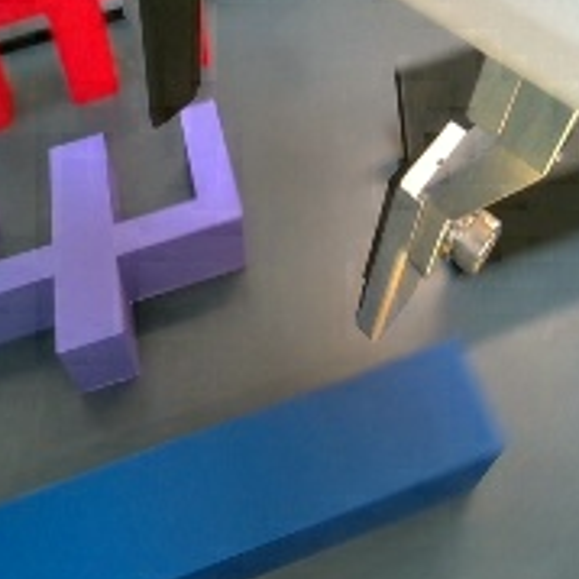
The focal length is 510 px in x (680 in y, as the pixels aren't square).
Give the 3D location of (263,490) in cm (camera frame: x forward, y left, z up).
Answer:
(18.2, 1.0, -5.4)

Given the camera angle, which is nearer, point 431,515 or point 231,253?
point 431,515

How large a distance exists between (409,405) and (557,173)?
0.357ft

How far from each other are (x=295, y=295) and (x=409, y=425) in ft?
0.285

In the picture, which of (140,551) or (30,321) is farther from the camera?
(30,321)

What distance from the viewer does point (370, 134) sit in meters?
0.314

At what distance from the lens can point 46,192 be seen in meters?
0.291

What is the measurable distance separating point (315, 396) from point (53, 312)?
0.138m

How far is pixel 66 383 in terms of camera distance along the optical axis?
0.776 ft

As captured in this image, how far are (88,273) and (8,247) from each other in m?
0.080

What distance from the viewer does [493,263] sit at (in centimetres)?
27.4

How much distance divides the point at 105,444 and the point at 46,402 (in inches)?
1.40

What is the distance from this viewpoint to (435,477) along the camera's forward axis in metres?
0.187

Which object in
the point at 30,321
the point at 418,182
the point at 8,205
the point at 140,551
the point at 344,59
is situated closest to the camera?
the point at 418,182

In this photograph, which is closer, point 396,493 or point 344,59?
point 396,493

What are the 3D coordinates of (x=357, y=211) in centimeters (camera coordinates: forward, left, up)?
(28.7, -3.7, 3.2)

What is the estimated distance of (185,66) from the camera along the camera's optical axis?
0.495ft

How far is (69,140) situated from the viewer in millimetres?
309

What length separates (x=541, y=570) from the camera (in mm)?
209

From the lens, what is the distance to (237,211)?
24.6 centimetres

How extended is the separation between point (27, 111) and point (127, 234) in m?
0.145

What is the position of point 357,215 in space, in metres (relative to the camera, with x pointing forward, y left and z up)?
(0.286, -0.037, 0.031)

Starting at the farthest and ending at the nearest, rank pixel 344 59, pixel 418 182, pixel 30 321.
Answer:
pixel 344 59 → pixel 30 321 → pixel 418 182
